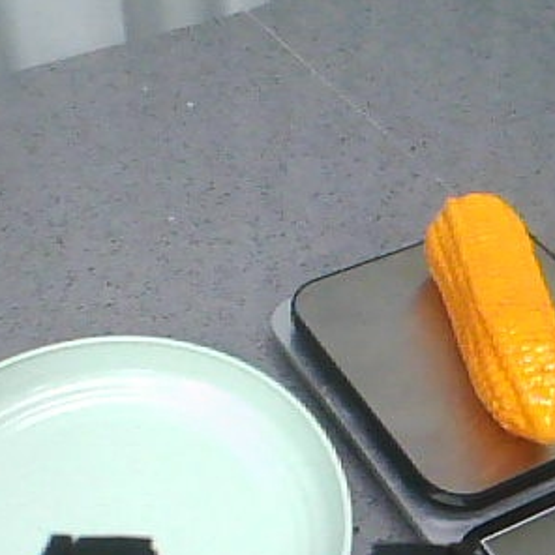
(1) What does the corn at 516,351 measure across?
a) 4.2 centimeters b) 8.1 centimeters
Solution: a
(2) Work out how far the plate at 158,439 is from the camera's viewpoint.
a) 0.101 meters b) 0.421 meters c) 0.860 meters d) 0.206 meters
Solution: b
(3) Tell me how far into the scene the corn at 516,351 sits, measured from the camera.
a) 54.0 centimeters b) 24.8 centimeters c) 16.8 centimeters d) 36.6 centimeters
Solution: d
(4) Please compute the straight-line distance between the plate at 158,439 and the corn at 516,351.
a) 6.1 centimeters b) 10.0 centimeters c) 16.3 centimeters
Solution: c
